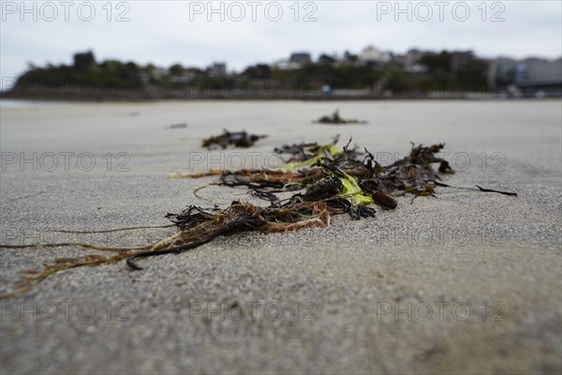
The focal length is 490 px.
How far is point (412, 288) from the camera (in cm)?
138.4
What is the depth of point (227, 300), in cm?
138.0
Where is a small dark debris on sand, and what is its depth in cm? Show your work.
Location: (232, 140)
Edges: (203, 142), (266, 137)
Span in pixels = sqrt((266 - 203)^2 + (142 - 137)^2) = 63 px
Actual span: about 24.0 cm
Depth = focal length * actual span / span in pixels = 490 * 24.0 / 63 = 186.7 cm
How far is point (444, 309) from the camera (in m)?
1.37
